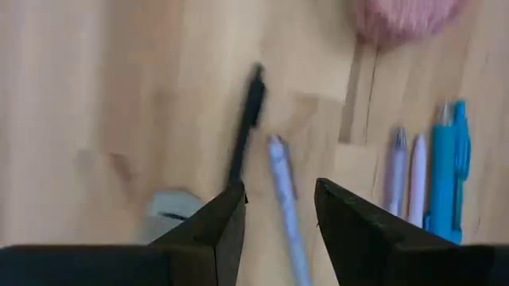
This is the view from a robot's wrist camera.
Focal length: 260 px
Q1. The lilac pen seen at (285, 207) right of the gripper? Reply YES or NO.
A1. YES

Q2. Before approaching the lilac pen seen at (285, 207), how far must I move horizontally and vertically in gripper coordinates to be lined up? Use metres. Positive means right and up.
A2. (0.011, -0.051)

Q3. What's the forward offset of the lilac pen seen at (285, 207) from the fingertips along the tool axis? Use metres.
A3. 0.060

